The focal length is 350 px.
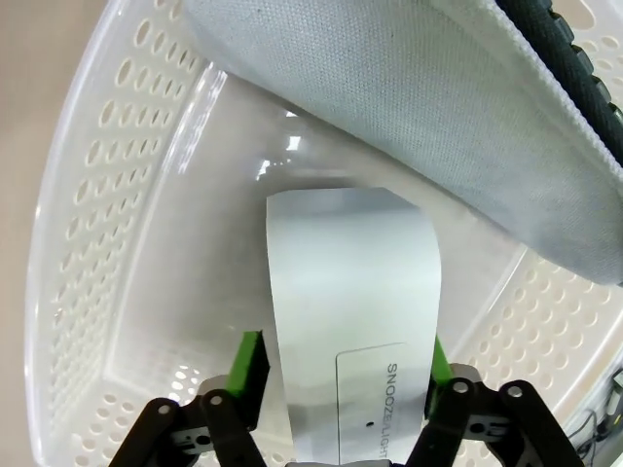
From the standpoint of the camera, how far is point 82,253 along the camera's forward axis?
0.10m

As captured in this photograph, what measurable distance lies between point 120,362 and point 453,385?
6.87 inches

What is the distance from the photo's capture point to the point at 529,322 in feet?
0.51

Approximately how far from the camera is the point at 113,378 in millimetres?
176

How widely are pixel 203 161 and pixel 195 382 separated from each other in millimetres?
124

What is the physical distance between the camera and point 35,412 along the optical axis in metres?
0.10

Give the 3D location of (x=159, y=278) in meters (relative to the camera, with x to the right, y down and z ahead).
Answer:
(-0.079, 0.013, 0.161)

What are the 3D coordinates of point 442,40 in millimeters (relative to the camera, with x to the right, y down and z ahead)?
(29, -50, 69)

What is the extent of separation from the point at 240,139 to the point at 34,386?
0.13 metres

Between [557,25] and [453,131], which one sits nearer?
[557,25]

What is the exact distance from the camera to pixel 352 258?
87 millimetres

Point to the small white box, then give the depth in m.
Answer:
(349, 291), 0.087 m

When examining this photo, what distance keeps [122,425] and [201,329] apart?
76 mm

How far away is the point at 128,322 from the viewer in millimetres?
167

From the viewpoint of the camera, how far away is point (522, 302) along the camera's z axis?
0.539ft

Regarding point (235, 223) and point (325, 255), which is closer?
point (325, 255)

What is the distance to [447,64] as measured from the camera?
0.245ft

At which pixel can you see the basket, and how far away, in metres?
(108, 244), 0.125 metres

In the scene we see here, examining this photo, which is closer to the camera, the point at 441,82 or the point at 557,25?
the point at 557,25
